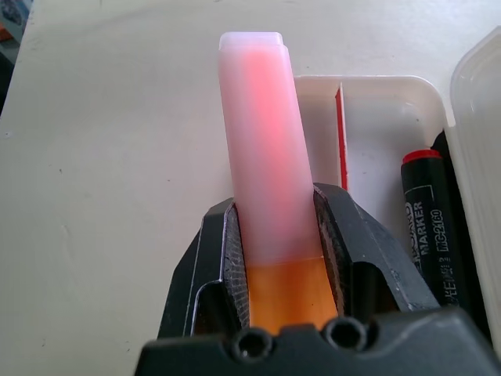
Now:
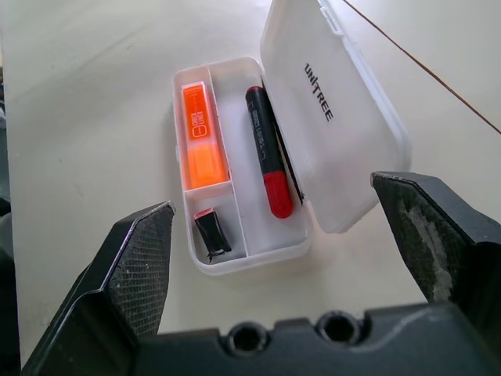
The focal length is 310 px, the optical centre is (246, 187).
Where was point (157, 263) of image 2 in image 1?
on the gripper
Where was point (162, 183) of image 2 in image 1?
hidden
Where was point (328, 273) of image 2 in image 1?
out of view
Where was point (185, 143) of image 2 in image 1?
hidden
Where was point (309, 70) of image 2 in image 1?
out of view
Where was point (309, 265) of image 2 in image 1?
out of view
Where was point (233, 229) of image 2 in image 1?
out of view
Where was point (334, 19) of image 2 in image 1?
out of view
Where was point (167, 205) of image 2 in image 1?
on the gripper
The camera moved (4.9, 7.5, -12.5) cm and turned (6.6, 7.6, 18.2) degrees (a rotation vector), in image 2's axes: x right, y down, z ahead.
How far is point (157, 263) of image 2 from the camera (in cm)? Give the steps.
Match in image 1: it moves with the camera, so can't triangulate
Depth by eye ≈ 8.5 cm
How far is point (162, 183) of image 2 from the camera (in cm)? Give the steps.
Match in image 1: hidden, so can't triangulate
Depth by eye ≈ 24.7 cm
